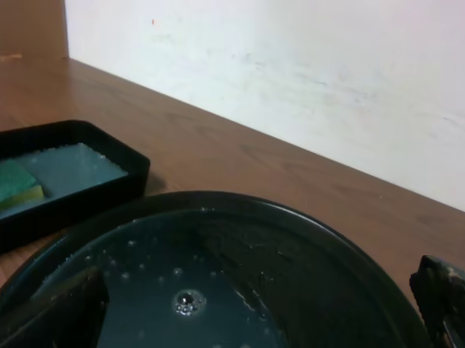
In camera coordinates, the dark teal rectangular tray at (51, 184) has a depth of 15 in.
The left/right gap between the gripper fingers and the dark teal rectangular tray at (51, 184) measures 10 in left.
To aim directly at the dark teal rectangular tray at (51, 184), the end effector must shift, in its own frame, down.
